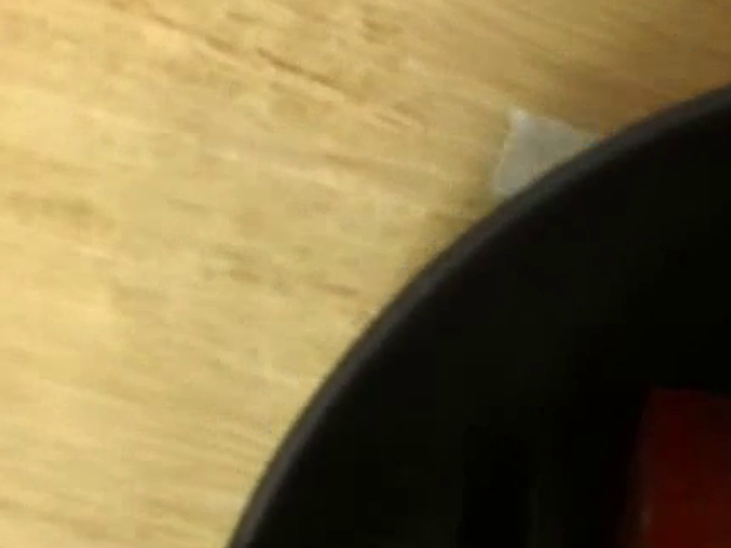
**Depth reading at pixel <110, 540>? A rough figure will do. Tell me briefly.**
About 196 mm.

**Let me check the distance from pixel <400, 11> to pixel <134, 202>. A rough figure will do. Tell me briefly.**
Just about 47 mm.

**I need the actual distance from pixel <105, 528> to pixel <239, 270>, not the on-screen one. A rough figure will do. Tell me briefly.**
Estimated: 44 mm.

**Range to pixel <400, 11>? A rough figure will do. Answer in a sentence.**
The camera is 187 mm from pixel <400, 11>.

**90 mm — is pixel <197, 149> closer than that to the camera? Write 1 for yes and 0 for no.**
0

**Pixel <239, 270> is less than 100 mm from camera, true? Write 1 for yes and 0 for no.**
0

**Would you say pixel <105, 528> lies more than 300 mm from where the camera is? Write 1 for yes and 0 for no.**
0

